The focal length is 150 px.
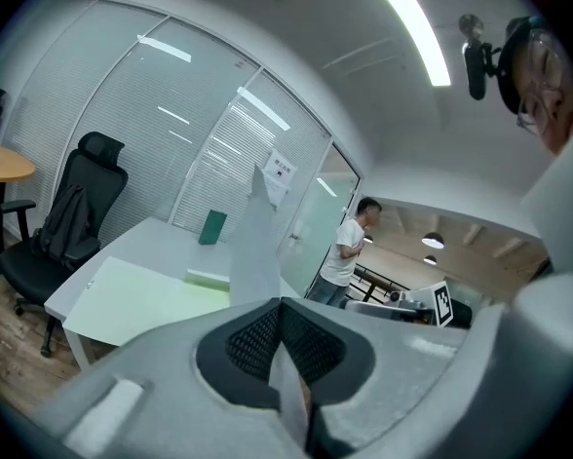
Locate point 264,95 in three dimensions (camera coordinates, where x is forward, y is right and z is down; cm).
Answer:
(111.3, -21.0, -128.6)

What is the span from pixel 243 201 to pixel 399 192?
2177 millimetres

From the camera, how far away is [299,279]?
2077 millimetres

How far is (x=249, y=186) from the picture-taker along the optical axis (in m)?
1.297

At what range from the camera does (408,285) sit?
398.5 centimetres

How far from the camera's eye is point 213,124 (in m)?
0.983

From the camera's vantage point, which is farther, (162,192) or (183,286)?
(162,192)

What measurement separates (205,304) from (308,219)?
1.544 m

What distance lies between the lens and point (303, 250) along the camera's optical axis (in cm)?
193.5

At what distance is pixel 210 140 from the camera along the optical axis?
3.304 feet

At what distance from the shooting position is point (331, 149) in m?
1.770

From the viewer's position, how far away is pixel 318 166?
1.664 metres

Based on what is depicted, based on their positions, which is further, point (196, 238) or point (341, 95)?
point (341, 95)

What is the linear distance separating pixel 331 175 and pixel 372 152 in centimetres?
116.5

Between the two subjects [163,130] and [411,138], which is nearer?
[163,130]

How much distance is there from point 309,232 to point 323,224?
26.6 cm

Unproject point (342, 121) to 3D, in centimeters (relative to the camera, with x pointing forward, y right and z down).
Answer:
(170.8, 78.7, -151.4)

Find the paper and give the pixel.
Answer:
(250, 251)
